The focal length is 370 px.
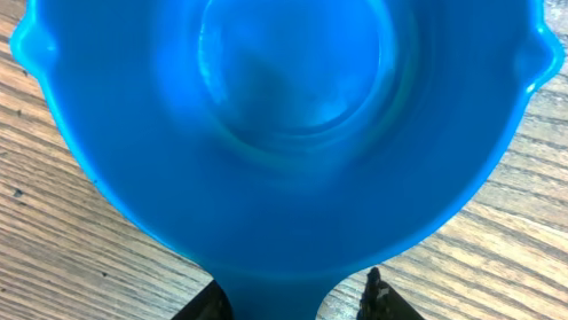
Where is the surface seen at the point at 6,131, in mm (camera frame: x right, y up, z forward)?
(-92, 9, 128)

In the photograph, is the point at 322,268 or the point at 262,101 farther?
the point at 262,101

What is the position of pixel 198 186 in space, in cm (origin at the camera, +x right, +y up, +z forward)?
(-2.0, -0.6, 9.0)

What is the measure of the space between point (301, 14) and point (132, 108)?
0.170 feet

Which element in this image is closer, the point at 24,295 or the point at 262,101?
the point at 262,101

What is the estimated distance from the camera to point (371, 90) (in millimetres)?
105

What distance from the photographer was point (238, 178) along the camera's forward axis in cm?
10.1

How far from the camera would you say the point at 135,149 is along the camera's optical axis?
8.2 centimetres

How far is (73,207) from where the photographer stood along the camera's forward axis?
0.432 feet

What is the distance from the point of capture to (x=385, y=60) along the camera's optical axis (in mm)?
103

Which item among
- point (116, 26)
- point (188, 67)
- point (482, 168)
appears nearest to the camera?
point (482, 168)

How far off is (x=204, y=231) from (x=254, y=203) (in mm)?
19

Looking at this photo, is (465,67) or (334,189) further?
(334,189)

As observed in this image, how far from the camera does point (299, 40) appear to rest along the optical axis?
105 mm

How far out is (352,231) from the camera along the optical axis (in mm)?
82

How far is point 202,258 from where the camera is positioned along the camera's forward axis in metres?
0.074

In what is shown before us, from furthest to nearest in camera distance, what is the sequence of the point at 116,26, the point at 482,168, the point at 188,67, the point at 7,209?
the point at 7,209
the point at 188,67
the point at 116,26
the point at 482,168

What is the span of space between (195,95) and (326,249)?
0.056m

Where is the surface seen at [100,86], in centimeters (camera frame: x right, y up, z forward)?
(-3.8, 1.5, 7.9)

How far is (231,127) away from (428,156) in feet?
0.184

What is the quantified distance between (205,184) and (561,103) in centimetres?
10.2

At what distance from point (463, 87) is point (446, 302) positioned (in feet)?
0.262

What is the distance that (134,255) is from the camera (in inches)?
5.25
